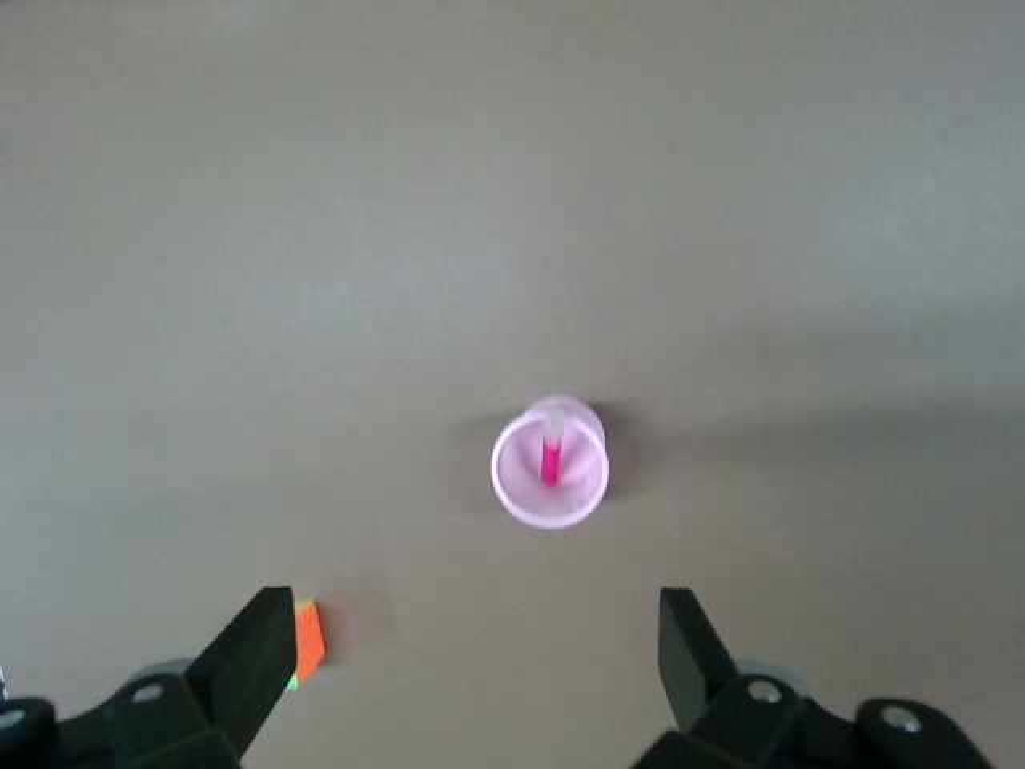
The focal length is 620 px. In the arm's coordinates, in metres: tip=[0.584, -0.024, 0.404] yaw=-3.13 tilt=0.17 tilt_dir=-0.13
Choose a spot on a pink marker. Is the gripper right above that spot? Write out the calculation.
Pink marker: pixel (553, 420)
Going straight down, the gripper lands at: (581, 432)
Offset right in the picture ~ -0.015 m
Offset up in the picture ~ 0.021 m
Picture right, in the arm's axes = (cos(yaw), sin(yaw)) = (cos(-3.13), sin(-3.13)) = (-1.000, -0.012)
Picture up, in the arm's axes = (-sin(yaw), cos(yaw)) = (0.012, -1.000)
Move = offset right * picture right + offset up * picture up = -0.015 * (-1.000, -0.012) + 0.021 * (0.012, -1.000) = (0.015, -0.021) m
Goal = tip + move = (0.584, -0.024) + (0.015, -0.021) = (0.599, -0.045) m
Distance to move = sqrt(0.015**2 + (-0.021)**2) = 0.026 m
Lined up (within 0.02 m)? 0.026 >= 0.02, so no
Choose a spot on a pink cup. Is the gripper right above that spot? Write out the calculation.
Pink cup: pixel (542, 505)
Going straight down, the gripper lands at: (581, 432)
Offset right in the picture ~ -0.030 m
Offset up in the picture ~ -0.055 m
Picture right, in the arm's axes = (cos(yaw), sin(yaw)) = (cos(-3.13), sin(-3.13)) = (-1.000, -0.012)
Picture up, in the arm's axes = (-sin(yaw), cos(yaw)) = (0.012, -1.000)
Move = offset right * picture right + offset up * picture up = -0.030 * (-1.000, -0.012) + (-0.055) * (0.012, -1.000) = (0.029, 0.055) m
Goal = tip + move = (0.584, -0.024) + (0.029, 0.055) = (0.613, 0.031) m
Distance to move = sqrt(0.029**2 + 0.055**2) = 0.062 m
Lined up (within 0.02 m)? 0.062 >= 0.02, so no
